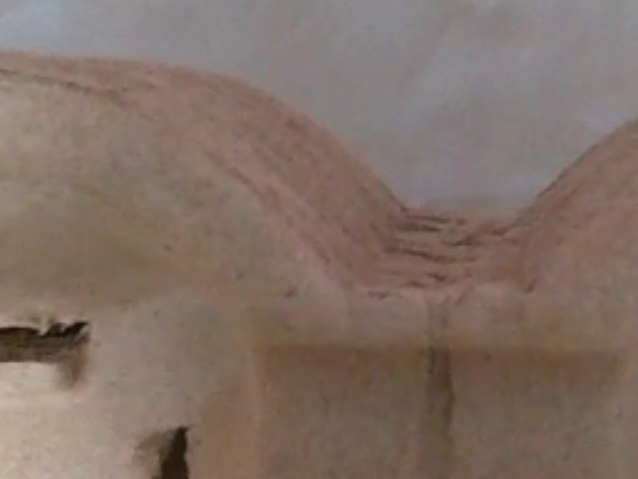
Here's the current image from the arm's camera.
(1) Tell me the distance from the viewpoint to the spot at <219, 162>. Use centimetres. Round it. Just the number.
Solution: 7
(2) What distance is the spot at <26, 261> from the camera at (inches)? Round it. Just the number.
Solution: 4
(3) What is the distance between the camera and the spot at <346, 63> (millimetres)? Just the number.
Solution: 158
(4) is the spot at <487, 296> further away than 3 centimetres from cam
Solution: yes
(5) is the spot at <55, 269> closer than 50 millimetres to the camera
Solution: no
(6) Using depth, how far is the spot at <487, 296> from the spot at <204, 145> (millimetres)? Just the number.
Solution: 24
